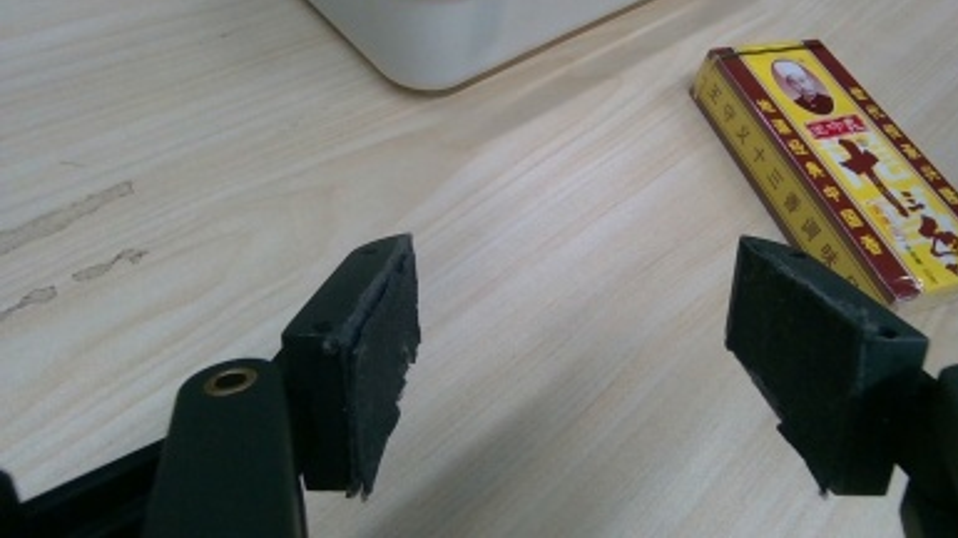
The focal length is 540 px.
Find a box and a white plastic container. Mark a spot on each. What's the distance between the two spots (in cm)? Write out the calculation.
Box: pixel (862, 200), depth ≈ 18.4 cm
White plastic container: pixel (434, 33), depth ≈ 18.2 cm
Difference in the image plane ≈ 15.7 cm
Depth difference = 18.4 − 18.2 = 0.2 cm
Total distance = √(difference in the image plane² + depth difference²) = √(15.7² + 0.2²) = 15.7 cm
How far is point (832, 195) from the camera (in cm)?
18.4
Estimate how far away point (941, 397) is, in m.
0.063
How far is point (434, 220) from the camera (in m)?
0.182
